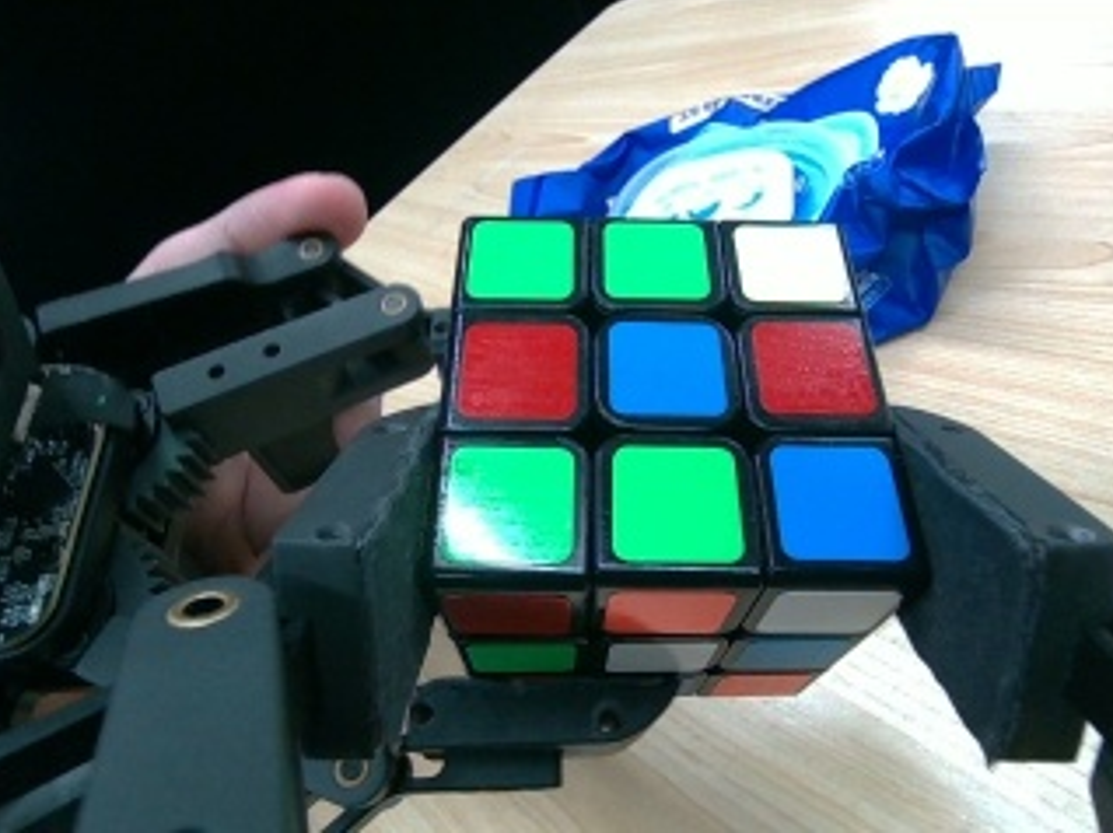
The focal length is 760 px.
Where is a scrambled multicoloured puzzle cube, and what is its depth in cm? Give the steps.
Pixel: (677, 537)
Opposite edges: (441, 452), (896, 463)
Size in the image = √((896 − 441)² + (463 − 452)²) = 455 px
Physical size ≈ 5.3 cm
Distance = focal length × physical size ÷ size in the image = 760 × 5.3 ÷ 455 = 8.9 cm
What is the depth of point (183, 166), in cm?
85.2
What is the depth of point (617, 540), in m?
0.083
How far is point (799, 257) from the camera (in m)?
0.107
